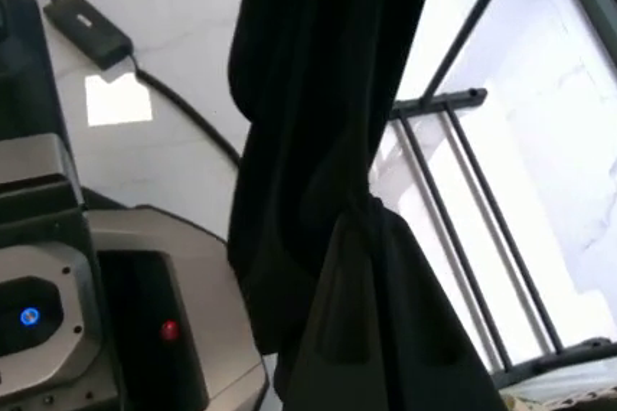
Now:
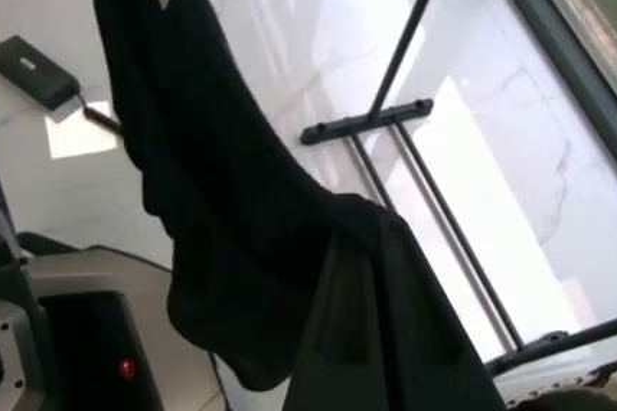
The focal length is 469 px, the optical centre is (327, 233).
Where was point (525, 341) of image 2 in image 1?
[564, 344]
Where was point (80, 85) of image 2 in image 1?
[133, 46]
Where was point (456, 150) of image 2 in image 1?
[506, 143]
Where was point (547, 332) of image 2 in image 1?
[588, 338]
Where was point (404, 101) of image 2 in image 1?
[458, 89]
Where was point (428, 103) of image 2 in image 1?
[482, 92]
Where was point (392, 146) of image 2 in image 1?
[442, 133]
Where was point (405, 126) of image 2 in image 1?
[457, 114]
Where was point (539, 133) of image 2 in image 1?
[594, 133]
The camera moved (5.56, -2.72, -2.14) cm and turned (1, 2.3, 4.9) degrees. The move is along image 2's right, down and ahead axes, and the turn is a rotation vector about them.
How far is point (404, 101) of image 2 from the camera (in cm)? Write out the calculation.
Match in image 1: (458, 89)
Lens distortion: small
Corrected for the turn = (458, 89) rotated by (-1, -2.3, -4.9) degrees = (425, 90)
Parallax in x = 425 - 404 = 21 px
Pixels from centre = 425 - 327 = 98 px
Depth = (focal length * move right - pixels from centre * move ahead) / parallax = (469 * 5.56 - 98 * (-2.14)) / 21 = (2607.64 - (-209.72)) / 21 = 2817.36 / 21 = 134.2 cm
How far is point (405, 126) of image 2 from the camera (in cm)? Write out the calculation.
Match in image 1: (457, 114)
Lens distortion: small
Corrected for the turn = (457, 114) rotated by (-1, -2.3, -4.9) degrees = (426, 114)
Parallax in x = 426 - 405 = 21 px
Pixels from centre = 426 - 327 = 99 px
Depth = (focal length * move right - pixels from centre * move ahead) / parallax = (469 * 5.56 - 99 * (-2.14)) / 21 = (2607.64 - (-211.86)) / 21 = 2819.5 / 21 = 134.3 cm
